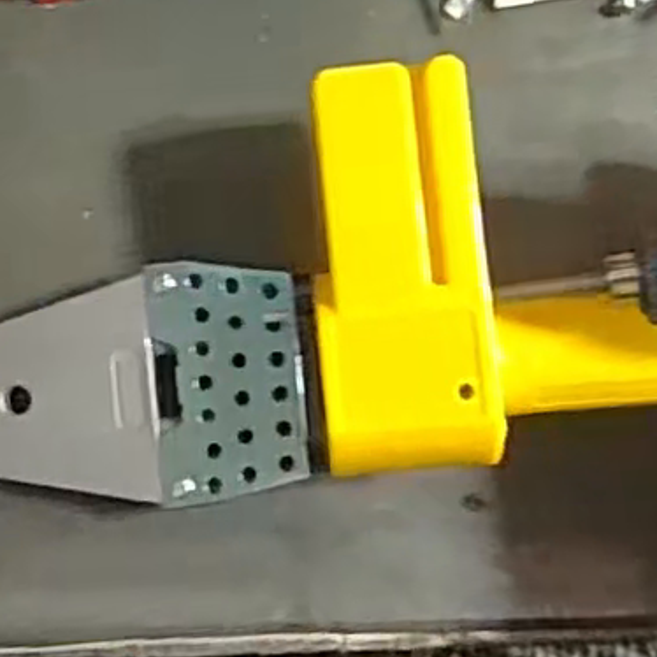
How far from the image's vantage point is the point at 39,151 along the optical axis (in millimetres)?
354

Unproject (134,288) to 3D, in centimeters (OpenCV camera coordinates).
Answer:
(-5.8, -1.2, 32.8)

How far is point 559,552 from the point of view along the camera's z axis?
482 millimetres

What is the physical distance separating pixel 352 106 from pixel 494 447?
0.331 feet

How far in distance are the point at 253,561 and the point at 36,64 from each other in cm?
17.4

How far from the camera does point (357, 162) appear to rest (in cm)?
30.9

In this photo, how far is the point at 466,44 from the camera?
38.1 cm

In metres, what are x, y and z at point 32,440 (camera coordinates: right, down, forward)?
(-0.089, 0.033, 0.331)

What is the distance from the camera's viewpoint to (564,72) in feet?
1.27

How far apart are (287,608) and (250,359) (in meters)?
0.08

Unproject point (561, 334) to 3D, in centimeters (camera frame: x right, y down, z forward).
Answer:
(6.4, 0.1, 33.0)

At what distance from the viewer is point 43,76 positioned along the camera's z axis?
357 mm

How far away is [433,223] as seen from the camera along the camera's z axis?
0.31 m

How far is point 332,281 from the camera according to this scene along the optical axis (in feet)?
1.01

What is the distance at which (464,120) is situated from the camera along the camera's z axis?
0.31 meters
